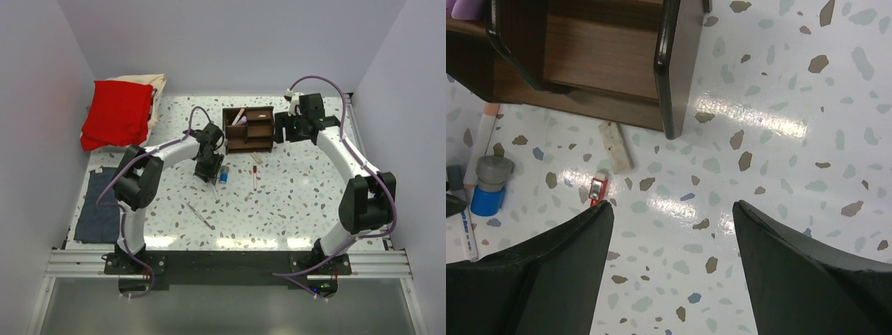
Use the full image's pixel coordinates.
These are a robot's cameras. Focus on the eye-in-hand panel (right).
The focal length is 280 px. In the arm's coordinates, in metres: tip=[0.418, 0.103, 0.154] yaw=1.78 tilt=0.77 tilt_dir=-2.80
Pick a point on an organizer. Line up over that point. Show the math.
Organizer: pixel (610, 66)
Going straight down, the gripper lands at: (690, 173)
Gap right in the image ≈ -0.052 m
Gap up in the image ≈ 0.088 m
Image right, in the arm's axes = (cos(yaw), sin(yaw)) = (cos(1.78), sin(1.78)) = (-0.208, 0.978)
Image up, in the arm's axes = (-sin(yaw), cos(yaw)) = (-0.978, -0.208)
Move = gap right · image right + gap up · image up = -0.052 · (-0.208, 0.978) + 0.088 · (-0.978, -0.208) = (-0.075, -0.069) m
New position = tip + move = (0.418, 0.103) + (-0.075, -0.069) = (0.343, 0.034) m
Length of the move = √((-0.075)² + (-0.069)²) = 0.102 m
Lined up to begin with (within 0.02 m)? 0.102 ≥ 0.02, so no
